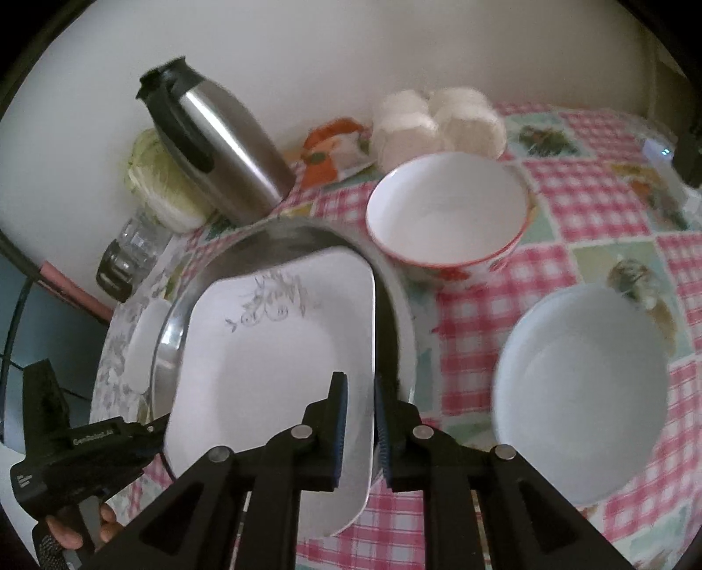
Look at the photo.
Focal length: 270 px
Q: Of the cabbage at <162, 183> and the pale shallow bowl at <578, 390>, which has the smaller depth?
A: the pale shallow bowl
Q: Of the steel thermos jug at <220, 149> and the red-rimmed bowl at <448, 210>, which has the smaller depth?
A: the red-rimmed bowl
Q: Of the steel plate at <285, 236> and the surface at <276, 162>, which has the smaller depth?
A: the steel plate at <285, 236>
